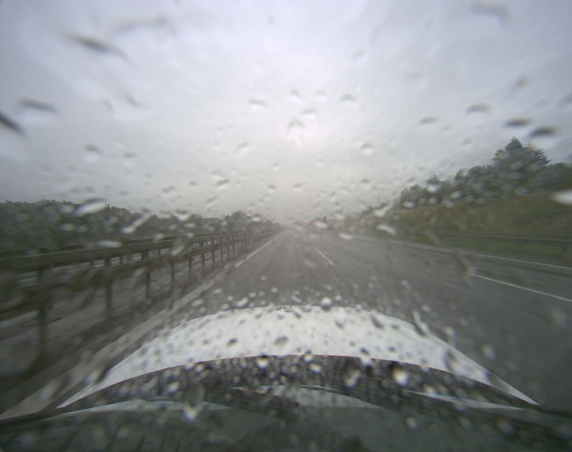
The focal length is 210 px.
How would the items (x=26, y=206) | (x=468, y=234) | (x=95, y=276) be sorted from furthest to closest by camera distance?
1. (x=26, y=206)
2. (x=468, y=234)
3. (x=95, y=276)

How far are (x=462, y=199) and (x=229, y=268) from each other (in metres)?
31.5

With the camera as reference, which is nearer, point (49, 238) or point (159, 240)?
point (159, 240)

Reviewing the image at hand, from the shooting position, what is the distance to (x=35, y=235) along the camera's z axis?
2390cm

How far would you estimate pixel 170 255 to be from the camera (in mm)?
6912

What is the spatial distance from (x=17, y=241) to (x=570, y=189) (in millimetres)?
49702

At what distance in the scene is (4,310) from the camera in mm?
2946

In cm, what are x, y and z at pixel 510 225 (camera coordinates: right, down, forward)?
(1648, 2, 1600)

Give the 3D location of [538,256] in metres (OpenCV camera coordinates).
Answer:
(12.82, 1.60, 11.02)

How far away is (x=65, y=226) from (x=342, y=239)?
38.2 meters

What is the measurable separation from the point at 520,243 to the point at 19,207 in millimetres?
44767

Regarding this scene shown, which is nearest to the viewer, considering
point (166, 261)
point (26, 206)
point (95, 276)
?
point (95, 276)

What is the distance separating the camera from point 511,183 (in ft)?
66.2

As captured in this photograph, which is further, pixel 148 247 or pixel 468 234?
pixel 468 234

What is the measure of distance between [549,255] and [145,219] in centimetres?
5334

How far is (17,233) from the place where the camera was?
74.2 feet

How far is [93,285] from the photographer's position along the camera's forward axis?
422 cm

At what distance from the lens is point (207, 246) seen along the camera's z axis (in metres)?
10.1

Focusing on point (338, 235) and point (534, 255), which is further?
point (338, 235)

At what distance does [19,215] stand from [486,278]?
39.4 m

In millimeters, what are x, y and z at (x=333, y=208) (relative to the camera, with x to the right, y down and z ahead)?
(7217, -2688, 35248)

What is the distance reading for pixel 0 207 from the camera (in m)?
22.2

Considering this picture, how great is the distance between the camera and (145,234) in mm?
41873
